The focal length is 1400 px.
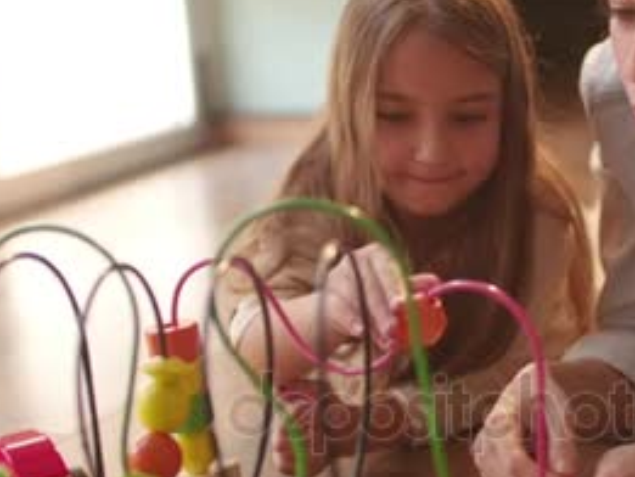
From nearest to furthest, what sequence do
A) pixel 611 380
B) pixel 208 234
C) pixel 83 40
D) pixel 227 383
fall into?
pixel 611 380
pixel 227 383
pixel 208 234
pixel 83 40

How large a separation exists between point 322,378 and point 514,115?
514 millimetres

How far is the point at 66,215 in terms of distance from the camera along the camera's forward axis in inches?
91.1

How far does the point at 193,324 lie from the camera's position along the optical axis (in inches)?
34.8

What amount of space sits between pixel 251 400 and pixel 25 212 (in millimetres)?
1238

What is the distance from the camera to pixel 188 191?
244 cm

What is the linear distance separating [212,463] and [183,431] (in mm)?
45

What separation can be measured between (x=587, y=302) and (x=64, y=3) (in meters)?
1.62

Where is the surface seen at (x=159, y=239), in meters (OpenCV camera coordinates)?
(-0.23, 0.00, 2.04)

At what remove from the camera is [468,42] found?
1.04 meters

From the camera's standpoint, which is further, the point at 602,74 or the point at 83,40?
the point at 83,40

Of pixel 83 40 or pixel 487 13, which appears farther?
pixel 83 40

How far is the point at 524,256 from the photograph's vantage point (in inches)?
43.5

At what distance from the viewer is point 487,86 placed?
3.46 ft

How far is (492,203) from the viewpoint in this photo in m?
1.10

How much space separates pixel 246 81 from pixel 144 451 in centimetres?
218

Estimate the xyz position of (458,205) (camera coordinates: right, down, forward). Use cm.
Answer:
(11, -3, 111)

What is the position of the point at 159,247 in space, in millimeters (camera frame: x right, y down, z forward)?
(-220, 12, 1991)

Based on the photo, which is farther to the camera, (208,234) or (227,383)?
(208,234)

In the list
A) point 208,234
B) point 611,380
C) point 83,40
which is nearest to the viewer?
point 611,380

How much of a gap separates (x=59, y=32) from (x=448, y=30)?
1648mm

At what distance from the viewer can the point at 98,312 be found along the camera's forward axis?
164 cm

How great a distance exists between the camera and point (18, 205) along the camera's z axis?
93.7 inches
